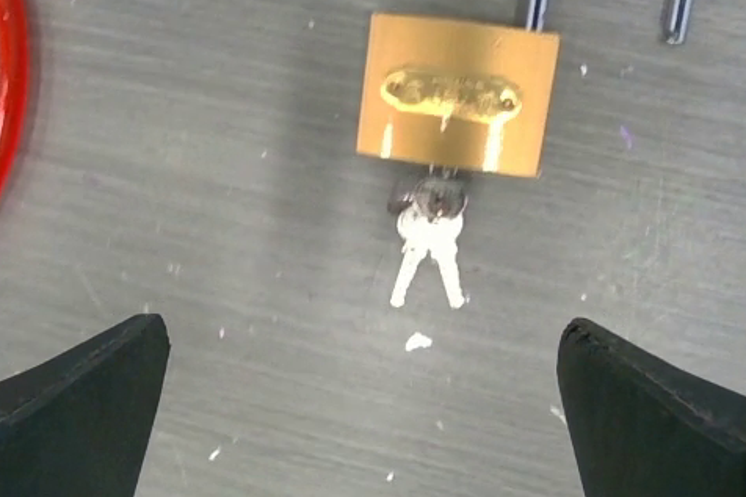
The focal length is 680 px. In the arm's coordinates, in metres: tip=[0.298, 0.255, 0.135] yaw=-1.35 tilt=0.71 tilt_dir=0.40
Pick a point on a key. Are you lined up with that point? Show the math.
Key: pixel (430, 232)
Where the gripper would land, going straight down: (406, 241)
Gap right in the picture ≈ 0.009 m
Gap up in the picture ≈ 0.004 m
Picture right, in the arm's axes = (cos(yaw), sin(yaw)) = (cos(-1.35), sin(-1.35)) = (0.219, -0.976)
Picture up, in the arm's axes = (-sin(yaw), cos(yaw)) = (0.976, 0.219)
Move = gap right × picture right + gap up × picture up = 0.009 × (0.219, -0.976) + 0.004 × (0.976, 0.219) = (0.006, -0.008) m
New position = tip + move = (0.298, 0.255) + (0.006, -0.008) = (0.304, 0.247) m
Length of the move = √(0.006² + (-0.008)²) = 0.010 m
Lined up (within 0.02 m)? 0.010 < 0.02, so yes
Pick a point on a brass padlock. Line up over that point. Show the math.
Brass padlock: pixel (458, 74)
Where the gripper would land, going straight down: (406, 241)
Gap right in the picture ≈ 0.019 m
Gap up in the picture ≈ 0.062 m
Picture right, in the arm's axes = (cos(yaw), sin(yaw)) = (cos(-1.35), sin(-1.35)) = (0.219, -0.976)
Picture up, in the arm's axes = (-sin(yaw), cos(yaw)) = (0.976, 0.219)
Move = gap right × picture right + gap up × picture up = 0.019 × (0.219, -0.976) + 0.062 × (0.976, 0.219) = (0.065, -0.005) m
New position = tip + move = (0.298, 0.255) + (0.065, -0.005) = (0.363, 0.250) m
Length of the move = √(0.065² + (-0.005)²) = 0.065 m
Lined up to begin with (within 0.02 m)? 0.065 ≥ 0.02, so no
